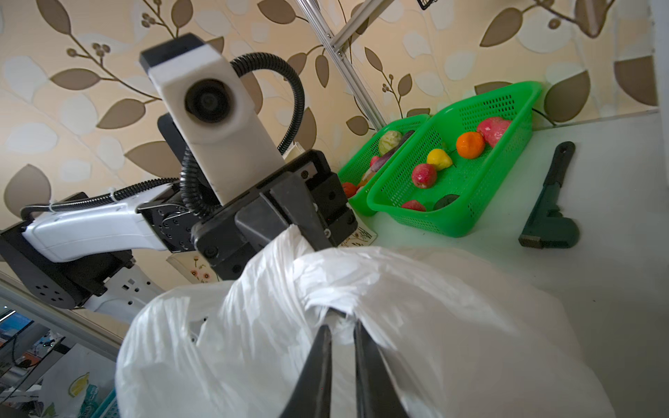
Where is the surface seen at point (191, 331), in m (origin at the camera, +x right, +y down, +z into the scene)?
(-0.069, 0.055, 0.106)

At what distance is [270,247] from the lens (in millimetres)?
107

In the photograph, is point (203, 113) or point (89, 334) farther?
point (89, 334)

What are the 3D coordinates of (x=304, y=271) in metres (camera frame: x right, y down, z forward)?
(-0.016, 0.027, 0.097)

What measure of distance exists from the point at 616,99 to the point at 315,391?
2.126 feet

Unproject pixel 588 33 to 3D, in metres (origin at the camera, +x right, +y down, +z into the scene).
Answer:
(0.406, -0.264, 0.388)

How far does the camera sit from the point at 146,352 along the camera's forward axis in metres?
0.104

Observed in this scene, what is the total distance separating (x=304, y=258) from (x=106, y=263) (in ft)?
1.355

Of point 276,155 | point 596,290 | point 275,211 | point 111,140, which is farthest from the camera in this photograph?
point 111,140

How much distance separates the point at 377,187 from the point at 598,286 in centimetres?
40.1

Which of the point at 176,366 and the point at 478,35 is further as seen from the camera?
the point at 478,35

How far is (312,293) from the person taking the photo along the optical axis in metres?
0.092

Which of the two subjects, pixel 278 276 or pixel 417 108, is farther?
pixel 417 108

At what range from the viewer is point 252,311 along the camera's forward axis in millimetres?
98

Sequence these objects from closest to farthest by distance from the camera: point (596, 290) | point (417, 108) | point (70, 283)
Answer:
point (596, 290), point (70, 283), point (417, 108)

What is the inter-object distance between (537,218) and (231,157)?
16.69 inches

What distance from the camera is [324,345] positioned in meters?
0.076

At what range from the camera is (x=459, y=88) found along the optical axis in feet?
2.000

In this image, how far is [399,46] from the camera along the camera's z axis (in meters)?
0.644

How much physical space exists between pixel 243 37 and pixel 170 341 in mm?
818

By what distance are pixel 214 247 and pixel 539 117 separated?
0.669 metres

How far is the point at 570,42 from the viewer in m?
0.410

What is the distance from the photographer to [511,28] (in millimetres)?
453
